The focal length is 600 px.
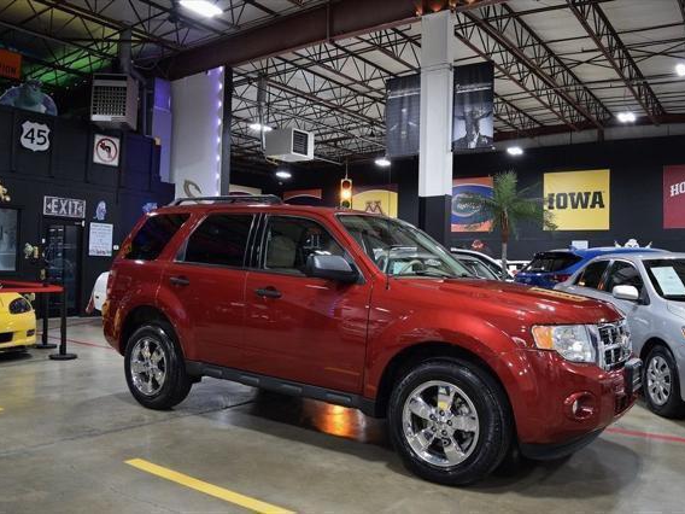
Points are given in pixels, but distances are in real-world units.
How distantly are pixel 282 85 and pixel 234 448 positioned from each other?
16.0 meters

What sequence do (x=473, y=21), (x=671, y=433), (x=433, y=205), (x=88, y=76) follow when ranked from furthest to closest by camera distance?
(x=88, y=76) > (x=473, y=21) > (x=433, y=205) > (x=671, y=433)

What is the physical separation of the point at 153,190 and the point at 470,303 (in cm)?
1312

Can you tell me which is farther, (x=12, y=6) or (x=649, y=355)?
(x=12, y=6)

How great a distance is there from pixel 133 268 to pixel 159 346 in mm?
756

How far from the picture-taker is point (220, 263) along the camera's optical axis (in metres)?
4.69

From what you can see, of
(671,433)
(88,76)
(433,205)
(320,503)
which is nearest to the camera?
(320,503)

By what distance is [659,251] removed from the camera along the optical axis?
7.50m

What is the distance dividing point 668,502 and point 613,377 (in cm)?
78

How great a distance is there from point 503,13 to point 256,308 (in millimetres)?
11984

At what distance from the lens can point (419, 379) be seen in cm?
361

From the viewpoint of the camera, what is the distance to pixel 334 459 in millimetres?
4004

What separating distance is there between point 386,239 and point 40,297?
10.9 metres

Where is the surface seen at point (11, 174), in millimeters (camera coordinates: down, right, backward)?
(-1714, -6867, -12428)

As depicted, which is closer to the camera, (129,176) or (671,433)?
(671,433)

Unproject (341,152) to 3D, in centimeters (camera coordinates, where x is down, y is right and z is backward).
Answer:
(-515, -3, -2956)

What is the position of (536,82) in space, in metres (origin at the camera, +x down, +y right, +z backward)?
(-5.51, 6.11, -18.89)

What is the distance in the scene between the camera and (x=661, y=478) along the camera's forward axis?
3.86 m

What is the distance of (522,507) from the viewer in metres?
3.29

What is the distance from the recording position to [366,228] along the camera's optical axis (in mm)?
4425

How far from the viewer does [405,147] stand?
11.7 meters

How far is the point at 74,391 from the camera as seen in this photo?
5.88 metres

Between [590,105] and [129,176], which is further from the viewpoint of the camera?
[590,105]
